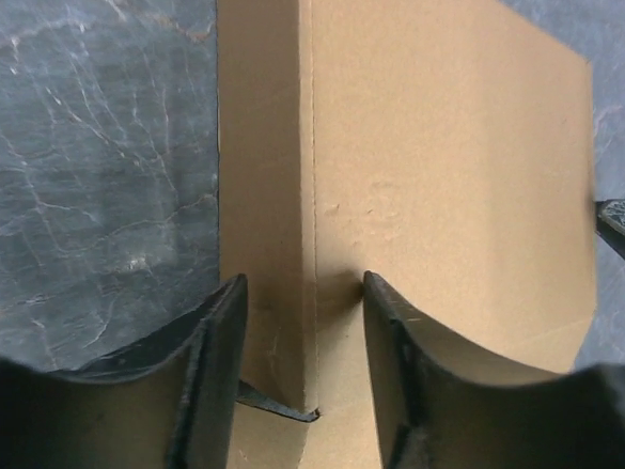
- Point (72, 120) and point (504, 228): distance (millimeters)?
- Around 200 mm.
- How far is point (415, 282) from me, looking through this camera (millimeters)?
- Around 168 mm.
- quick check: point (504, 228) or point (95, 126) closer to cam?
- Point (95, 126).
